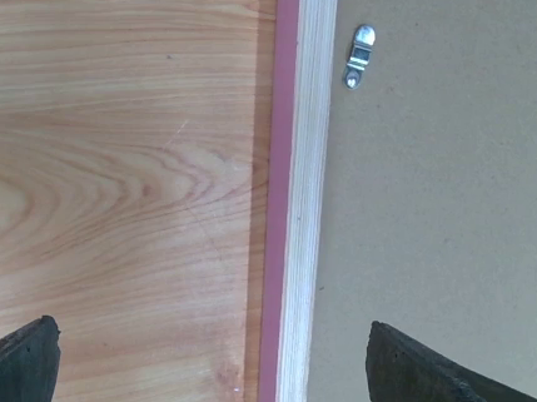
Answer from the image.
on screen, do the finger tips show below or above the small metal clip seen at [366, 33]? below
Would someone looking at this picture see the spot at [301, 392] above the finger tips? no
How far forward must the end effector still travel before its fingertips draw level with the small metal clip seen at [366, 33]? approx. 128 mm
